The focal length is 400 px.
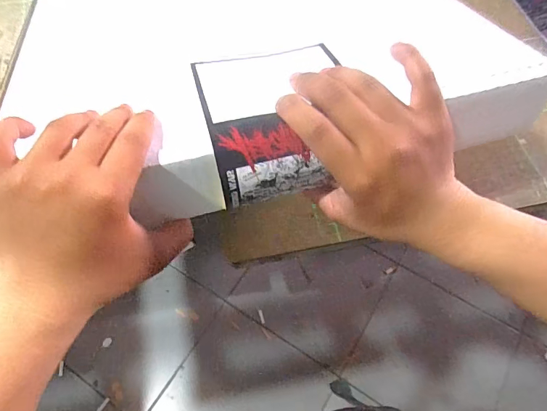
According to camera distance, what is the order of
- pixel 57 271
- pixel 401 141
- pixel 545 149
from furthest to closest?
pixel 545 149
pixel 401 141
pixel 57 271

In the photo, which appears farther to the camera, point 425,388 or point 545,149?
point 425,388

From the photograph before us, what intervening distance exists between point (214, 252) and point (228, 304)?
167 millimetres

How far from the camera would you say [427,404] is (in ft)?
3.816

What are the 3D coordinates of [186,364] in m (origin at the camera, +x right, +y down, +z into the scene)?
(-0.260, 0.474, 1.206)

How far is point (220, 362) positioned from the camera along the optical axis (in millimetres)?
1217

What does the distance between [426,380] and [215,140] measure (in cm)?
119.0

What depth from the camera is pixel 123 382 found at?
1164mm

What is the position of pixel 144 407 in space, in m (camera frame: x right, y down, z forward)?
(-0.370, 0.577, 1.157)

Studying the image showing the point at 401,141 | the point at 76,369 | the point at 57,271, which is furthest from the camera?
the point at 76,369

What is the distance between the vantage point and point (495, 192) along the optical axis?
37.3 centimetres

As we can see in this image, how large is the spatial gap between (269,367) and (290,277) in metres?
0.280

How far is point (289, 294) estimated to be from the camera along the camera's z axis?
1.281m

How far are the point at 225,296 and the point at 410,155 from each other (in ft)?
3.640

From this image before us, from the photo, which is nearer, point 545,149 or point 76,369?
point 545,149

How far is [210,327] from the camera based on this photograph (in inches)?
48.68

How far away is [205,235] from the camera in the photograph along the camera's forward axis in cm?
126.5

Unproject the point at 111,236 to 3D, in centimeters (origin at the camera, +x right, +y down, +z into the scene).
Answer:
(-8.0, 1.5, 19.9)

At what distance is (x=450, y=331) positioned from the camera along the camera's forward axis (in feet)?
3.818

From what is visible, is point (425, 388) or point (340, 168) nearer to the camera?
point (340, 168)

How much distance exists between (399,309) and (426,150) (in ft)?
3.589

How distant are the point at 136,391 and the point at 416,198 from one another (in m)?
1.179

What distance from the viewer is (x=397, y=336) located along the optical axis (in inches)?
47.76
